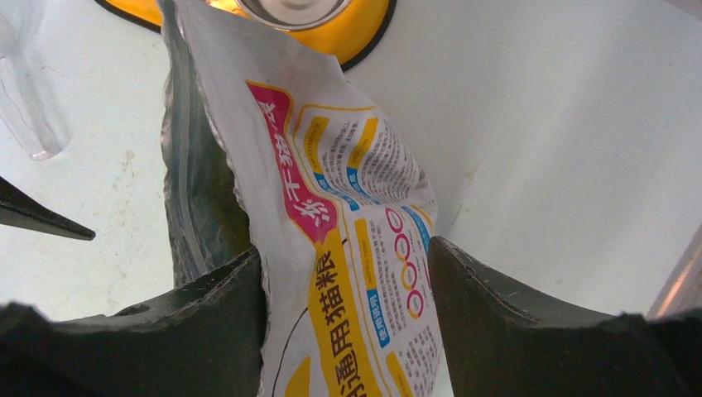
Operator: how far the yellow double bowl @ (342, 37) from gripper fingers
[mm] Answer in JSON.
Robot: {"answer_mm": 281}
